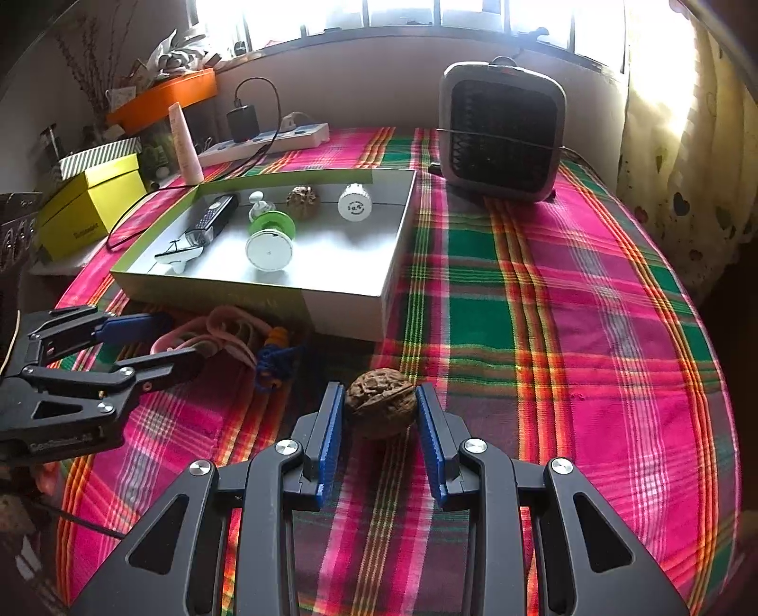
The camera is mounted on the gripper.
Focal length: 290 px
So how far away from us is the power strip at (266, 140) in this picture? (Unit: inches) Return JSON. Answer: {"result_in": 15.4}
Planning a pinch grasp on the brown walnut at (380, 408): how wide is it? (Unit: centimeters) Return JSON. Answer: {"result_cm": 2.7}
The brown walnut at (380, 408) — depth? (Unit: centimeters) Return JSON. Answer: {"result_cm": 10.8}
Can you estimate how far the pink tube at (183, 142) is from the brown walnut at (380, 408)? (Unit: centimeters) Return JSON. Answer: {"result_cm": 46.1}
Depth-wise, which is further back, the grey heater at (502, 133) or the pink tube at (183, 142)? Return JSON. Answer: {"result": "pink tube"}
